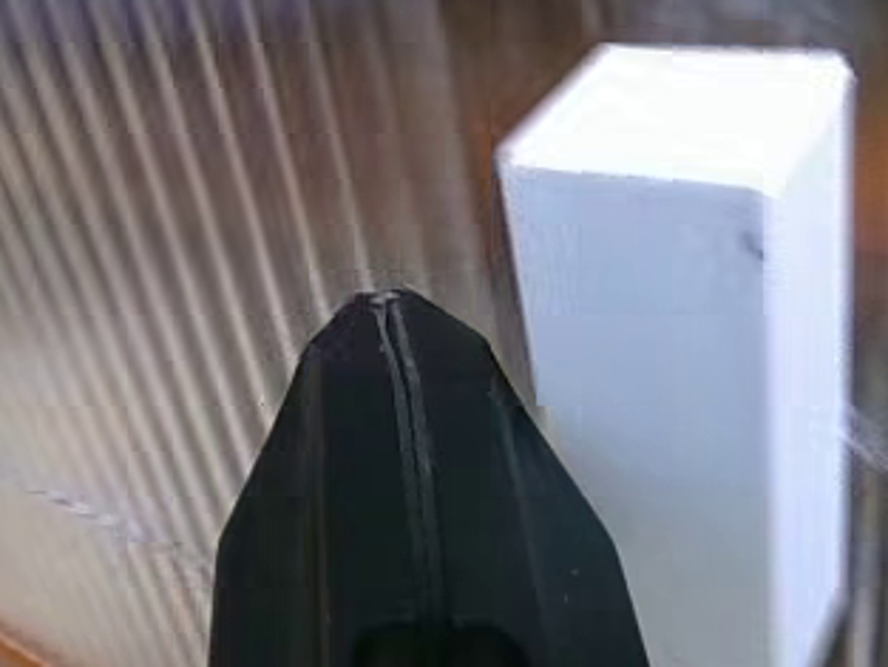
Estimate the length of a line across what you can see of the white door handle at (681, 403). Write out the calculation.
Physical span: about 2.6 cm
Edge pixels: (534, 403), (849, 403)
Apparent span = 849 - 534 = 315 px
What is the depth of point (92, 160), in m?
0.153
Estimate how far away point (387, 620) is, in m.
0.069
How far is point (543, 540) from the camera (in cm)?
7.4
